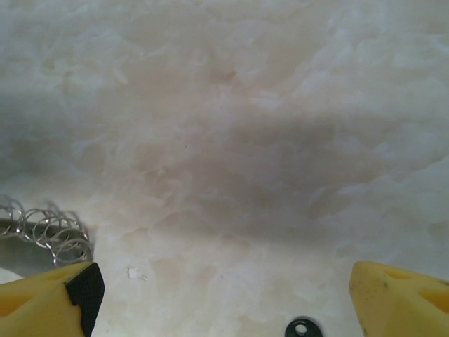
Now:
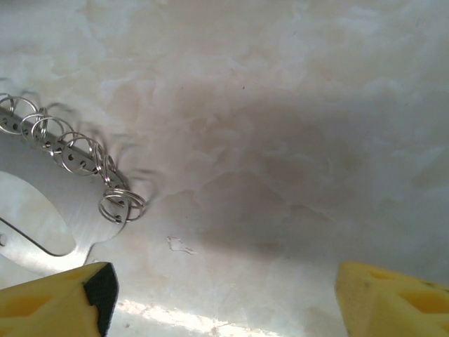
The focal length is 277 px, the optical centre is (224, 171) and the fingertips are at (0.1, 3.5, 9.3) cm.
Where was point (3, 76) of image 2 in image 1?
out of view
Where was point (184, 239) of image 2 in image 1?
[139, 268]
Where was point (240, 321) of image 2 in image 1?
[186, 334]
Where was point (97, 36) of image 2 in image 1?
[71, 106]
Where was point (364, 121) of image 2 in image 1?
[272, 171]
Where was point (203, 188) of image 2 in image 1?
[154, 226]
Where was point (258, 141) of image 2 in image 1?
[196, 187]
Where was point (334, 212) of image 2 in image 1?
[255, 239]
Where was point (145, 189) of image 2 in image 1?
[109, 229]
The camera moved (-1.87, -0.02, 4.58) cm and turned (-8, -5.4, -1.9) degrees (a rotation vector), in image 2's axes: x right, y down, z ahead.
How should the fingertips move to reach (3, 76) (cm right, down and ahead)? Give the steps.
Match in image 1: out of view, so can't triangulate
Estimated depth ~ 19.0 cm
Right of the camera ~ -15.4 cm
Down from the camera ~ -6.6 cm
From the fingertips = (right, down, depth) - fingertips = (-15.4, -6.6, 19.0) - (0.1, 3.5, 9.3) = (-15.5, -10.1, 9.7) cm
Between the fingers? no
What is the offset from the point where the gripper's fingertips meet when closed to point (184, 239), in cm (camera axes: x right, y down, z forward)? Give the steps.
Match in image 1: (139, 268)
Lens distortion: small
Corrected for the turn = (139, 268) rotated by (8, 5.4, 1.9) degrees = (167, 222)
Disparity in x = 167 - 184 = -17 px
Pixels from centre = 167 - 224 = -57 px
Depth = (focal length * move right - pixels from centre * move ahead) / disparity = (277 * (-1.87) - (-57) * 4.58) / (-17) = (-517.99 - (-261.06)) / (-17) = -256.93 / (-17) = 15.1 cm
Right of the camera = (x - centre x) * depth / focal length = (184 - 224) * 15.1 / 277 = -2.2 cm
Down from the camera = (y - centre y) * depth / focal length = (239 - 171) * 15.1 / 277 = 3.7 cm
From the fingertips = (right, down, depth) - fingertips = (-2.2, 3.7, 15.1) - (0.1, 3.5, 9.3) = (-2.3, 0.2, 5.8) cm
Between the fingers? no
